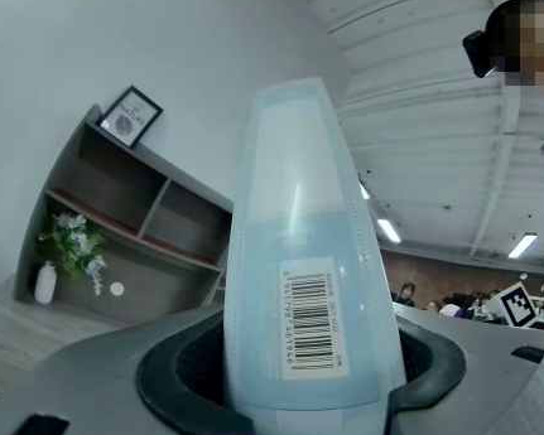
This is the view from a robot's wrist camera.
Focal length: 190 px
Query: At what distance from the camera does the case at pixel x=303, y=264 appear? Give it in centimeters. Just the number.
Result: 8.8
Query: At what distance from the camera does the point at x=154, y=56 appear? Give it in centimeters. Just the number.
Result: 54.8
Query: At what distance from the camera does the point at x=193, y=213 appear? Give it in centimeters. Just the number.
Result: 74.8
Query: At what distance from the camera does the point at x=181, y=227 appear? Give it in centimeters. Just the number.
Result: 72.4
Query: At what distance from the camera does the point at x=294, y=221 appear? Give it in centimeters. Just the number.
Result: 9.9
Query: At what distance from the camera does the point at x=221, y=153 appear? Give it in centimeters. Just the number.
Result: 78.9
